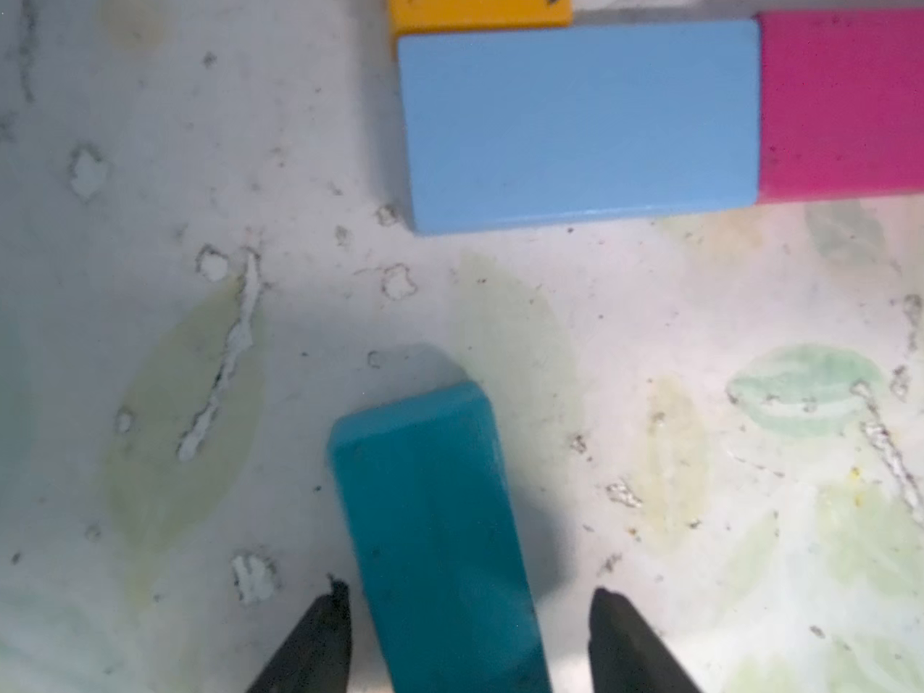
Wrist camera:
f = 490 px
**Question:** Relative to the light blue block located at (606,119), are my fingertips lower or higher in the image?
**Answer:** The fingertips are lower in the image.

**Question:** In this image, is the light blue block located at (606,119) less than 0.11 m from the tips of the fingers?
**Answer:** Yes

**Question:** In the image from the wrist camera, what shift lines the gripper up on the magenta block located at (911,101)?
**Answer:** 0.074 m to the right and 0.081 m up to line up with the magenta block located at (911,101).

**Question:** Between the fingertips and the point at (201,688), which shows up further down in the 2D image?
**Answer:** The point at (201,688) is further down in the 2D image.

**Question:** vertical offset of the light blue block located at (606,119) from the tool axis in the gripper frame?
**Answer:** The TCP, moving up or down in gripper coordinates to center on the light blue block located at (606,119), needs to go 0.079 m up.

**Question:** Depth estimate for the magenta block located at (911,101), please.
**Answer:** About 0.083 m.

